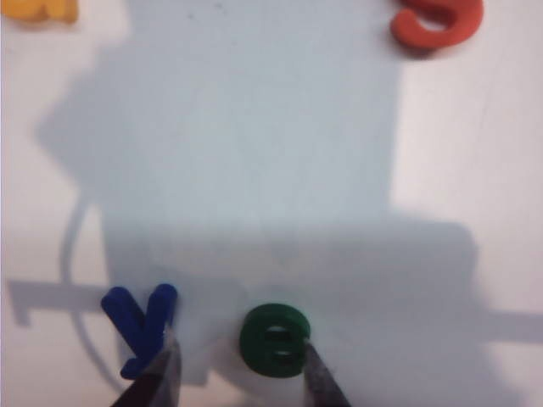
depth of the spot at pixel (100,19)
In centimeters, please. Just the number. 9.9
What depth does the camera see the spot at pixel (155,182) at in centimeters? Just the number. 11.1
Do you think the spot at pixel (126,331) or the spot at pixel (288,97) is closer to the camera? spot at pixel (288,97)
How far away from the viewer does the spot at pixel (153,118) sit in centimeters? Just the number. 10.6
